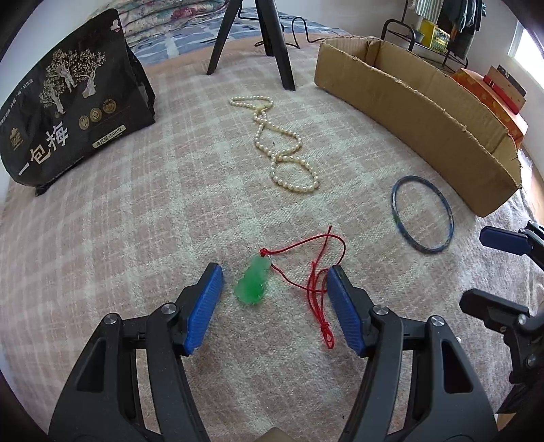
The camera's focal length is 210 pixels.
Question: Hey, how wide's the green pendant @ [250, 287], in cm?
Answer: 1.4 cm

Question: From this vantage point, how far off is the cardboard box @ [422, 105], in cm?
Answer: 12.6 cm

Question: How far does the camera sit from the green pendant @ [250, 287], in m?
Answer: 0.113 m

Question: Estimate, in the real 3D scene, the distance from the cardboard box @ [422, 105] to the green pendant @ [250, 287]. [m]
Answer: 0.194 m

